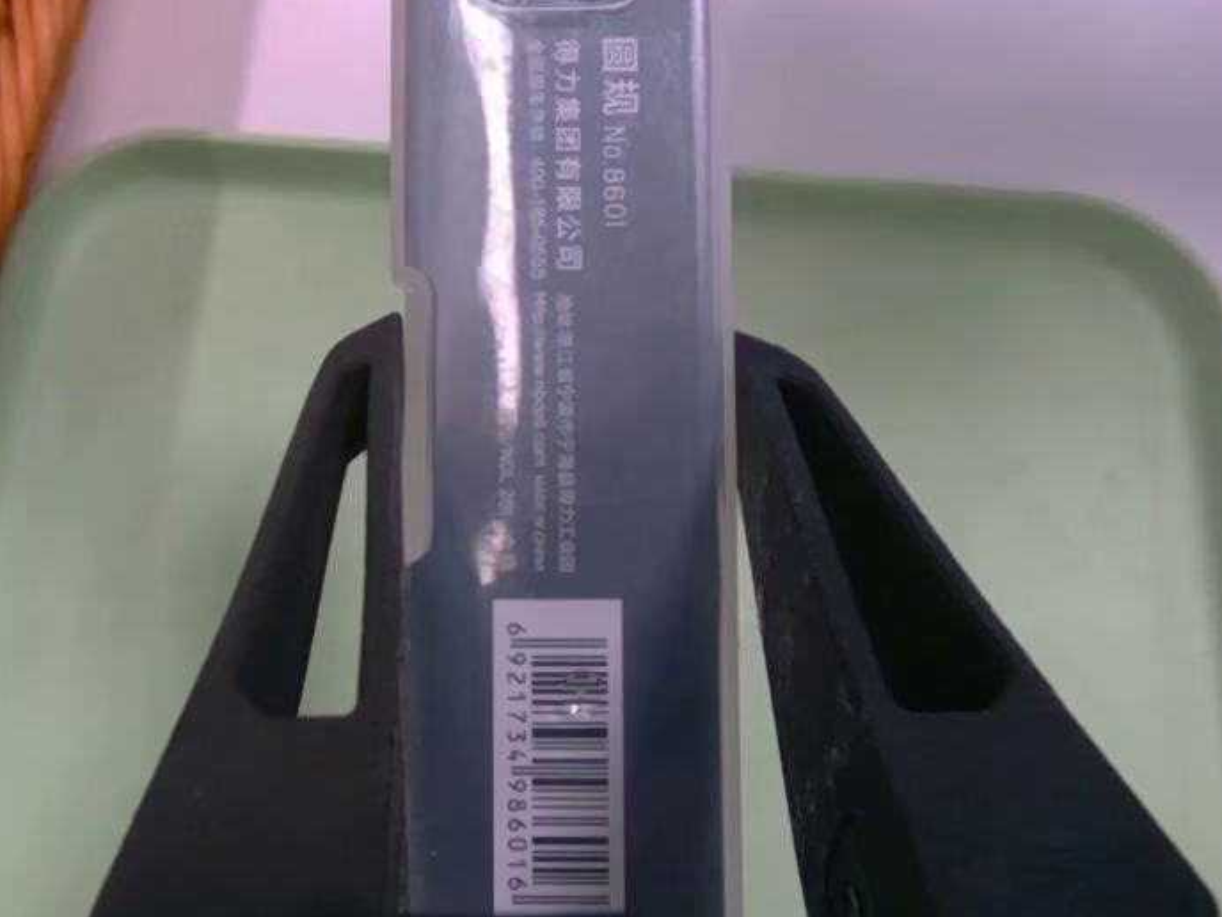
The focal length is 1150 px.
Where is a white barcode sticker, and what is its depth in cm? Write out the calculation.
Location: (556, 729)
Opposite edges: (494, 757), (622, 756)
Apparent size = sqrt((622 - 494)^2 + (757 - 756)^2) = 128 px
True size ≈ 1.6 cm
Depth = focal length * true size / apparent size = 1150 * 1.6 / 128 = 14.4 cm
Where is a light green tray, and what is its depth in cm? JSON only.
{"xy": [1006, 320], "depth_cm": 25.5}
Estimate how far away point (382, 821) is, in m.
0.10
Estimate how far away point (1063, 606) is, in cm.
23.3
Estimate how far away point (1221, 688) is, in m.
0.23
